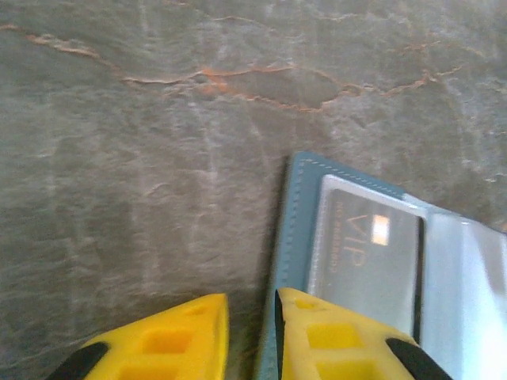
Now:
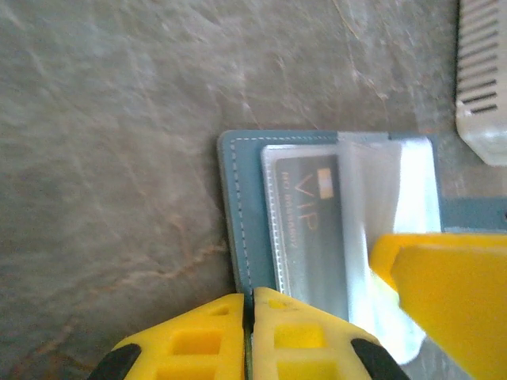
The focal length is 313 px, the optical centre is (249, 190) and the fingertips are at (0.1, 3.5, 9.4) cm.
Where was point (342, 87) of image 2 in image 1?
[453, 173]
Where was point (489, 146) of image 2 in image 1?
out of view
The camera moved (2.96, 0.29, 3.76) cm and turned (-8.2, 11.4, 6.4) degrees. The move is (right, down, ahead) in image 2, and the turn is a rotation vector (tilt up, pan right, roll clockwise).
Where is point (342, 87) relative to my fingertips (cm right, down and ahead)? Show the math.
In image 1: (453, 173)
Lens distortion: small, but the point shifts too little to triangulate reliably
Estimated depth ≈ 14.3 cm
Right of the camera = (x − centre x) × depth ÷ focal length = (342 − 249) × 14.3 ÷ 313 = 4.2 cm
Down from the camera = (y − centre y) × depth ÷ focal length = (87 − 190) × 14.3 ÷ 313 = -4.7 cm
From the fingertips = (right, down, depth) − fingertips = (4.2, -4.7, 14.3) − (0.1, 3.5, 9.4) = (4.1, -8.2, 4.9) cm
Between the fingers? no
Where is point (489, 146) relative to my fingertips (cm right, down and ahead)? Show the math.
In image 1: out of view, so can't triangulate
Estimated depth ≈ 23.0 cm
Right of the camera ≈ 17.9 cm
Down from the camera ≈ -3.3 cm
From the fingertips = (right, down, depth) − fingertips = (17.9, -3.3, 23.0) − (0.1, 3.5, 9.4) = (17.8, -6.8, 13.6) cm
Between the fingers? no
